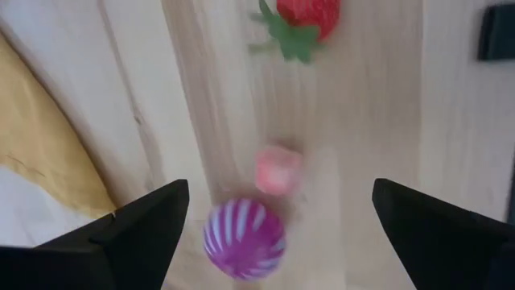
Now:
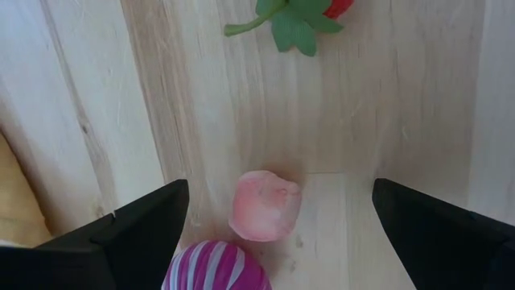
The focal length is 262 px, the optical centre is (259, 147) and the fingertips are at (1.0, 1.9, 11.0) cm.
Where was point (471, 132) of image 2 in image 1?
[419, 108]
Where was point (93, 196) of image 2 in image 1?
[144, 172]
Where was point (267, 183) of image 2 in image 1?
[280, 154]
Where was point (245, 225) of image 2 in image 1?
[265, 184]
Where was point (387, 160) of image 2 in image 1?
[364, 132]
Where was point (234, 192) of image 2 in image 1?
[254, 163]
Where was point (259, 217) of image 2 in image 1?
[275, 177]
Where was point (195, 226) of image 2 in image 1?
[225, 191]
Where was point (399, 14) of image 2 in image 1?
[368, 31]
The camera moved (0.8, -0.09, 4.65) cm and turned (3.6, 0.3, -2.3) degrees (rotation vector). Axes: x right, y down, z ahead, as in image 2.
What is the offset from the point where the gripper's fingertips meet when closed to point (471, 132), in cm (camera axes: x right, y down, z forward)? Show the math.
In image 1: (419, 108)
Lens distortion: small
Corrected for the turn = (419, 108) rotated by (-3.6, -0.3, 2.3) degrees = (417, 131)
Shift in x = 417 - 471 = -54 px
Pixels from centre = 417 - 259 = 158 px
Depth = (focal length * move right - pixels from centre * move ahead) / shift = (262 * 0.8 - 158 * 4.65) / (-54) = (209.6 - 734.7) / (-54) = -525.1 / (-54) = 9.7 cm
Right of the camera = (x - centre x) * depth / focal length = (471 - 259) * 9.7 / 262 = 7.8 cm
Down from the camera = (y - centre y) * depth / focal length = (132 - 147) * 9.7 / 262 = -0.6 cm
From the fingertips = (right, down, depth) - fingertips = (7.8, -0.6, 9.7) - (1.0, 1.9, 11.0) = (6.8, -2.5, -1.3) cm
Between the fingers? no
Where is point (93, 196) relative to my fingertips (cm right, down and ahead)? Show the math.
In image 1: (144, 172)
Lens distortion: small
Corrected for the turn = (144, 172) rotated by (-3.6, -0.3, 2.3) degrees = (140, 184)
Shift in x = 140 - 93 = 47 px
Pixels from centre = 140 - 259 = -119 px
Depth = (focal length * move right - pixels from centre * move ahead) / shift = (262 * 0.8 - (-119) * 4.65) / 47 = (209.6 - (-553.35)) / 47 = 762.95 / 47 = 16.2 cm
Right of the camera: about -10.4 cm
Down from the camera: about 3.1 cm
From the fingertips = (right, down, depth) - fingertips = (-10.4, 3.1, 16.2) - (1.0, 1.9, 11.0) = (-11.4, 1.2, 5.2) cm
Between the fingers? no
